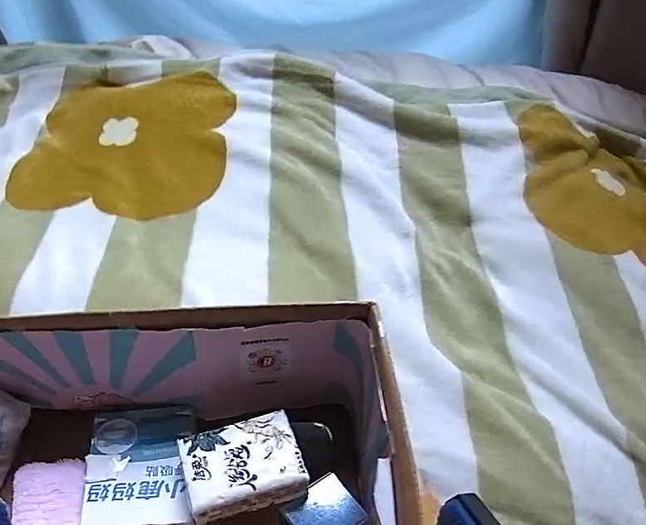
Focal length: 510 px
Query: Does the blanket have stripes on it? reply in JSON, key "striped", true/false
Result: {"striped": true}
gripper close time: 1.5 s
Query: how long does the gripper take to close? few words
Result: 1.5 seconds
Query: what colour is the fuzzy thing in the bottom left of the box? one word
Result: pink
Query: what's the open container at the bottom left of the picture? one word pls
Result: box
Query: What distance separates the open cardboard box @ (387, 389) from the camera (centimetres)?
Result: 23.3 centimetres
